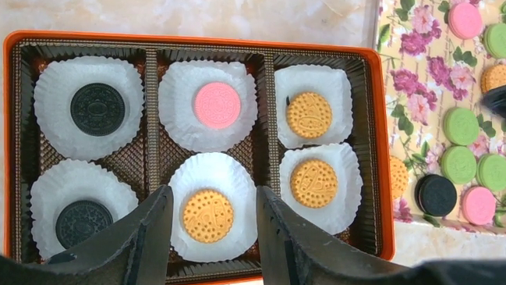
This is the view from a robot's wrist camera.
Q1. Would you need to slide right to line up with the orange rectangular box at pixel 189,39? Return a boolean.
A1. false

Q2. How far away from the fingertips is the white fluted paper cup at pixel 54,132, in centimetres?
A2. 19.2 centimetres

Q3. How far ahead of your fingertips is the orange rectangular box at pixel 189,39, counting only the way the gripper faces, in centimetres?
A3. 16.7 centimetres

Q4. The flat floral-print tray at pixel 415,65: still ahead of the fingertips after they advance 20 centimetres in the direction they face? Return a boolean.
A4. true

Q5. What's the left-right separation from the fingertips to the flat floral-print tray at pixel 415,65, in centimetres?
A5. right: 23.4 centimetres

